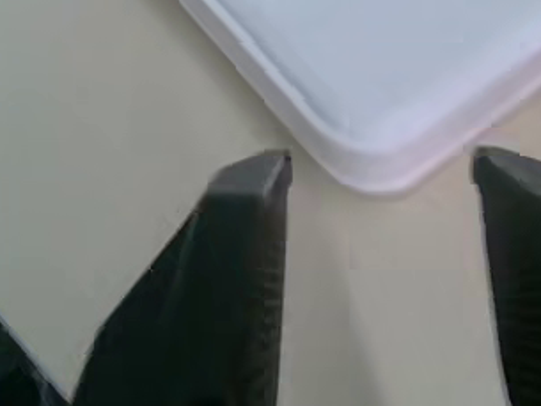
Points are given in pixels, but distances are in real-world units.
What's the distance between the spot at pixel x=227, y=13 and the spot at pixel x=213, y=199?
10.3 cm
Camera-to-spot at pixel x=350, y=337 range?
15.6 cm
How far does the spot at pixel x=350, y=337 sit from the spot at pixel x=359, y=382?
1.0 cm
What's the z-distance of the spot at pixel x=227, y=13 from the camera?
17.0 cm
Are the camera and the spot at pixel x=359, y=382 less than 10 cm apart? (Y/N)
N
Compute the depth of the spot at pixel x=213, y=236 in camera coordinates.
7.3 cm
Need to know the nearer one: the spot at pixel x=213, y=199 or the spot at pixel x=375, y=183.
The spot at pixel x=213, y=199
